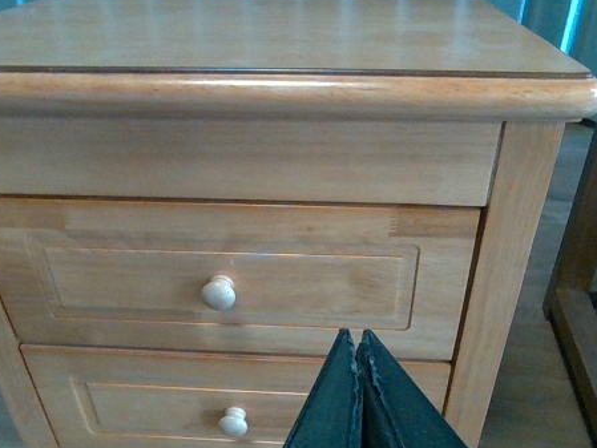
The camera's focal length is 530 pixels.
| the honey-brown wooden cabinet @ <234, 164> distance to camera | 0.346 meters |
